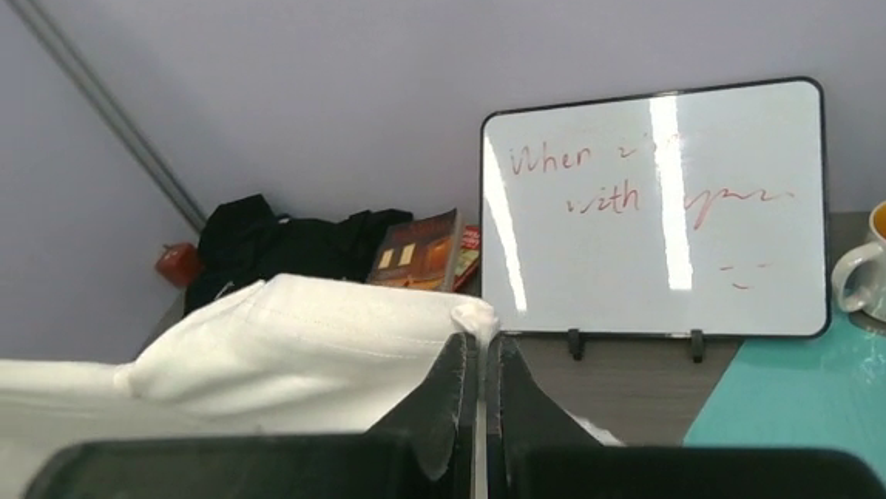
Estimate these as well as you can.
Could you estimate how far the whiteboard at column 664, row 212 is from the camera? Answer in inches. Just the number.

28.5

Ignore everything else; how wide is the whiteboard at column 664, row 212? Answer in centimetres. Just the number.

29.0

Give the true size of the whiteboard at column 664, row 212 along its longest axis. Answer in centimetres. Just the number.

41.0

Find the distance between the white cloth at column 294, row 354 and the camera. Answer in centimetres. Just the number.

18.5

